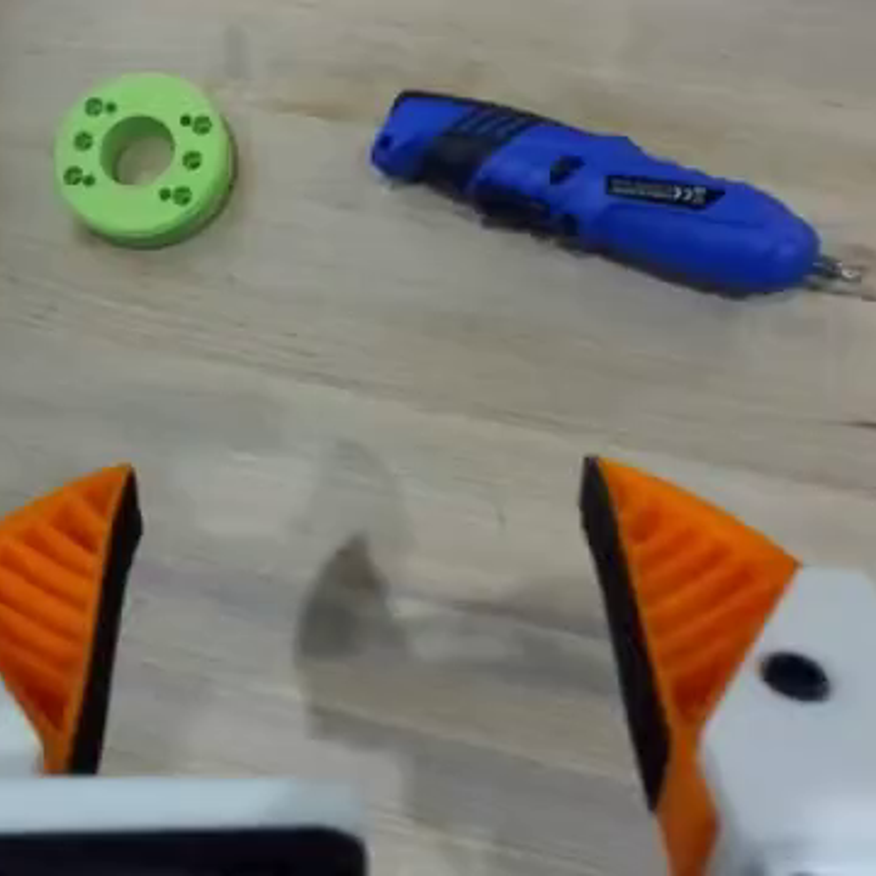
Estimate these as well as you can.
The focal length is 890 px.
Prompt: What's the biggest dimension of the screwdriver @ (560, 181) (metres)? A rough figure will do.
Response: It measures roughly 0.23m.

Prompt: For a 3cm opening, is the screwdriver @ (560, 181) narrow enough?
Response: no

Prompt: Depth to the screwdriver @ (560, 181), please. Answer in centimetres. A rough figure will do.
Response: 40cm or so.

